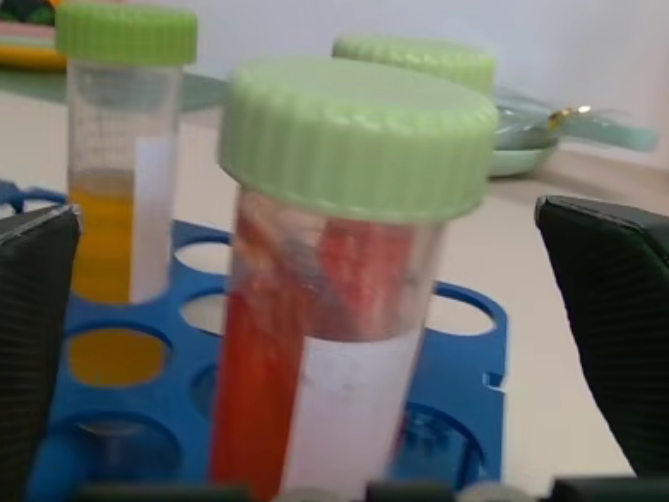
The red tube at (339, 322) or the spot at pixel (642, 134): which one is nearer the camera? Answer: The red tube at (339, 322)
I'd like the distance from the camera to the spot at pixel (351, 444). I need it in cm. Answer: 9.0 cm
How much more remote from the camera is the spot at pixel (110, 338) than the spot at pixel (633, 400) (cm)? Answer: 7.8 cm
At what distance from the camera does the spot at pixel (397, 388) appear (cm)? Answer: 8.9 cm
